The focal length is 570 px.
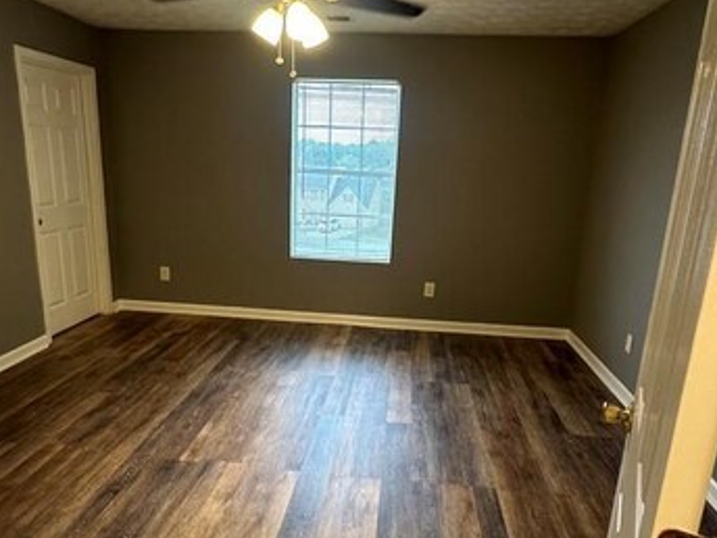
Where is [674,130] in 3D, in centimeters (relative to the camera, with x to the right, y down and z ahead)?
(168, -72, 309)

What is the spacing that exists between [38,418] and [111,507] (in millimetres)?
1055

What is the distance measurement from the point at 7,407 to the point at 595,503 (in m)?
3.08

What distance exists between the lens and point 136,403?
321cm

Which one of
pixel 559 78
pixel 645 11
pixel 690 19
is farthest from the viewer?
pixel 559 78

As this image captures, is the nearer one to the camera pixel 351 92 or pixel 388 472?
pixel 388 472

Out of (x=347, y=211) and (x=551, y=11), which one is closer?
(x=551, y=11)

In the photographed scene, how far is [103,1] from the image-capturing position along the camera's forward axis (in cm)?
374

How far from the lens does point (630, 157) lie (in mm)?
3738

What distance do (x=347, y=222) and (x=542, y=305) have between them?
1.78 m

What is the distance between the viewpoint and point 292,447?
2778 millimetres

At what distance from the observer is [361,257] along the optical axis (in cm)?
485

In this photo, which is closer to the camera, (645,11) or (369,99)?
(645,11)

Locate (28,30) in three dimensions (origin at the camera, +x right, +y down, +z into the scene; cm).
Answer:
(-215, -153, 377)

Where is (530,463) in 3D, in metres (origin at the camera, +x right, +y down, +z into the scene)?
(0.84, 0.97, 2.73)

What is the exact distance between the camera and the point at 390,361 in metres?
4.04

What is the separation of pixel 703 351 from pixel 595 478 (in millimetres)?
2411

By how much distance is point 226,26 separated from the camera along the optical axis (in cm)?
434

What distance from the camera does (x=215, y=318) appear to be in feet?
16.2

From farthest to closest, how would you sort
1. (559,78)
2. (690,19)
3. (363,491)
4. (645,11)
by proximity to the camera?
1. (559,78)
2. (645,11)
3. (690,19)
4. (363,491)

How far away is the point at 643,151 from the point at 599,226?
0.80 m

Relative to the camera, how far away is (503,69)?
14.5ft

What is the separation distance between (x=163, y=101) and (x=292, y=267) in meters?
1.71
